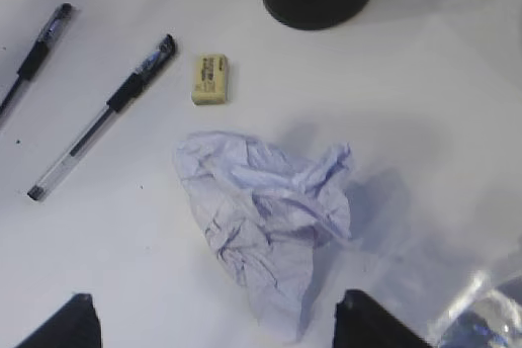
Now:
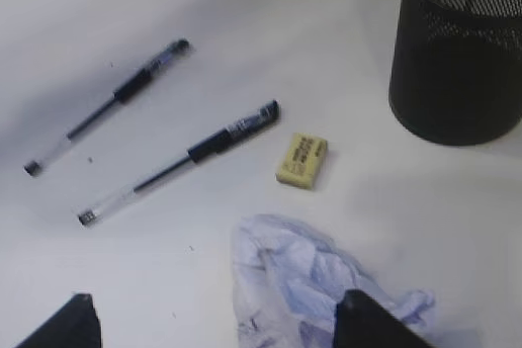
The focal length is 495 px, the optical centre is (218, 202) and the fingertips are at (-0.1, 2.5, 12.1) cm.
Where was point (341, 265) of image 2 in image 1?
[271, 150]
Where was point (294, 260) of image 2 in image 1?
[231, 156]
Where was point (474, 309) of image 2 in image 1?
[385, 152]
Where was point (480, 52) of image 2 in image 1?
out of view
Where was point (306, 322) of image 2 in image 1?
[255, 193]
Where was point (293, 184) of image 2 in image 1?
[209, 102]
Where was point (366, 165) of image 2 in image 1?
[264, 66]
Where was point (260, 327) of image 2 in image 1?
[223, 224]
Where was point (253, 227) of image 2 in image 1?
[188, 143]
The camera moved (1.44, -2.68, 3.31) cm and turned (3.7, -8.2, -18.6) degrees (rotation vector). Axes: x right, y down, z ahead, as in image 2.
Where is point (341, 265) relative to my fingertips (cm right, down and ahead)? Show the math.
Match in image 1: (271, 150)
Lens distortion: small
Without the rotation = (271, 150) rotated by (-3.7, 8.2, 18.6) degrees = (352, 212)
Parallax in y = 212 - 265 = -53 px
Pixels from centre = 212 - 202 = 10 px
Depth = (focal length * move down - pixels from centre * move ahead) / parallax = (495 * (-2.68) - 10 * 3.31) / (-53) = (-1326.6 - 33.1) / (-53) = -1359.7 / (-53) = 25.7 cm
Right of the camera = (x - centre x) * depth / focal length = (341 - 218) * 25.7 / 495 = 6.4 cm
Down from the camera = (y - centre y) * depth / focal length = (265 - 202) * 25.7 / 495 = 3.3 cm
Offset = (right, down, depth) - fingertips = (6.4, 3.3, 25.7) - (-0.1, 2.5, 12.1) = (6.5, 0.8, 13.6) cm
Is that point where the fingertips would close? no
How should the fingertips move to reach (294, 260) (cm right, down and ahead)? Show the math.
Match in image 1: (231, 156)
Lens distortion: small
Without the rotation = (231, 156) rotated by (-3.7, 8.2, 18.6) degrees = (310, 205)
Parallax in y = 205 - 260 = -55 px
Pixels from centre = 205 - 202 = 3 px
Depth = (focal length * move down - pixels from centre * move ahead) / parallax = (495 * (-2.68) - 3 * 3.31) / (-55) = (-1326.6 - 9.93) / (-55) = -1336.53 / (-55) = 24.3 cm
Right of the camera = (x - centre x) * depth / focal length = (294 - 218) * 24.3 / 495 = 3.7 cm
Down from the camera = (y - centre y) * depth / focal length = (260 - 202) * 24.3 / 495 = 2.8 cm
Offset = (right, down, depth) - fingertips = (3.7, 2.8, 24.3) - (-0.1, 2.5, 12.1) = (3.8, 0.3, 12.2) cm
Is that point where the fingertips would close? no
